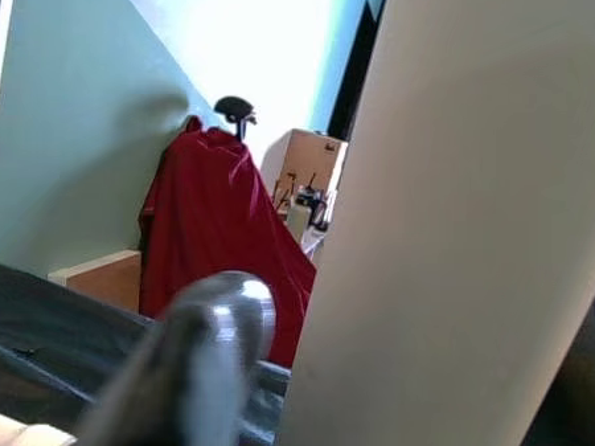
foreground pick, the spot at (253, 295) vs the leg at (485, 257)	the leg at (485, 257)
depth at the spot at (229, 323)	8.0 centimetres
point-to-point distance the spot at (339, 417)–the spot at (311, 401)	0.5 centimetres
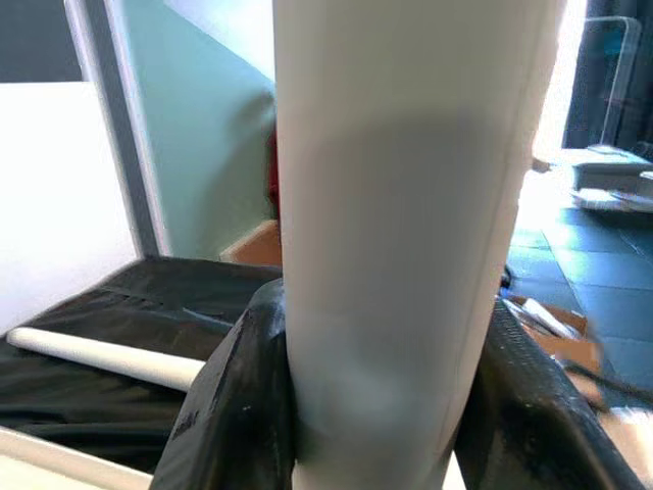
foreground pick, the spot at (105, 34) vs the spot at (60, 428)	the spot at (60, 428)
depth at the spot at (422, 426)	6.3 centimetres
point-to-point distance the spot at (422, 426)–the spot at (105, 34)	99.7 centimetres
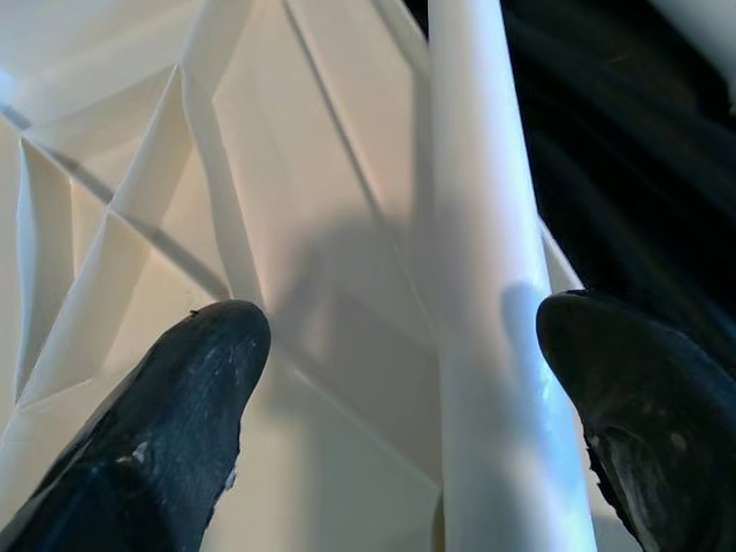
foreground pick, the spot at (280, 274) vs the loose white leg at (483, 288)	the loose white leg at (483, 288)
depth at the spot at (598, 400)	8.0 centimetres
point-to-point distance the spot at (628, 285)–the spot at (331, 153)	14.9 centimetres
